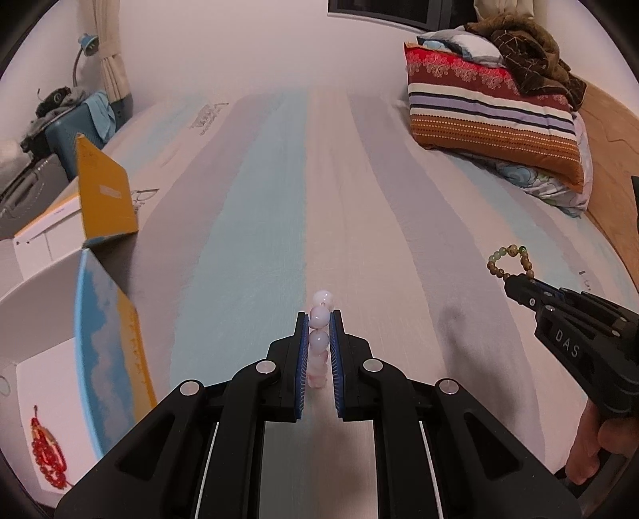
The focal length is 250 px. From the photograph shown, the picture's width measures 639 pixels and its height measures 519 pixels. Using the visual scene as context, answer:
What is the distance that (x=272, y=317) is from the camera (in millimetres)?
263

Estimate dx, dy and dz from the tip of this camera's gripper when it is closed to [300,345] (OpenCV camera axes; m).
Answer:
(-0.006, -0.001, -0.036)

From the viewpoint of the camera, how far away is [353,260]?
1.077 ft

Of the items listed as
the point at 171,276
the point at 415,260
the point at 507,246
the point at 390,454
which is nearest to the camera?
the point at 390,454

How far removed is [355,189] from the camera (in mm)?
460

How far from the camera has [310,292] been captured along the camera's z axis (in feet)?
0.94

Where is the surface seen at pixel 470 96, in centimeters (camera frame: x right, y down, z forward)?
(47.9, -51.7, 52.4)

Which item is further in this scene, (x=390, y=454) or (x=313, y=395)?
(x=313, y=395)

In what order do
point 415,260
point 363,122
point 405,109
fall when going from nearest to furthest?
point 415,260, point 363,122, point 405,109

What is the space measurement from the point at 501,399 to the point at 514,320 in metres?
0.13

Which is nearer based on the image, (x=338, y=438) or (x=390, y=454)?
(x=390, y=454)

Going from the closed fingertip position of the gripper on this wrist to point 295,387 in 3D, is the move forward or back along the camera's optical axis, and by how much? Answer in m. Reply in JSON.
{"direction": "back", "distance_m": 0.061}

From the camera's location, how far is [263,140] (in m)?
0.60

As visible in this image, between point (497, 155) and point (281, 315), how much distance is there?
80.3cm

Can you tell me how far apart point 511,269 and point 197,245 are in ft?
1.71

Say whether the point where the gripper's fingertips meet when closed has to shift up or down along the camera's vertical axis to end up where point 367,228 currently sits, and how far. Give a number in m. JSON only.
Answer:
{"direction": "up", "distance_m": 0.087}

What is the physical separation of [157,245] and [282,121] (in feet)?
1.91

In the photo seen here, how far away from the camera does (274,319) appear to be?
0.859ft

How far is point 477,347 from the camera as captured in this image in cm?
24.7

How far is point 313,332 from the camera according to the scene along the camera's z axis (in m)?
0.12

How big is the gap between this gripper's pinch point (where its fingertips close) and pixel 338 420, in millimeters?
134

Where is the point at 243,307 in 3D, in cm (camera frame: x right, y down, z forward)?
(-8.5, 5.2, 26.9)

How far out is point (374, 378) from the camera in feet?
0.23

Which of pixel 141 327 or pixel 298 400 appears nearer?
pixel 298 400

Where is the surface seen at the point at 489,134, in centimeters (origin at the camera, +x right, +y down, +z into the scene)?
(52.2, -38.8, 53.4)

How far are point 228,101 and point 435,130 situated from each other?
793 mm

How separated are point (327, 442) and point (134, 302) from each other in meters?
0.28
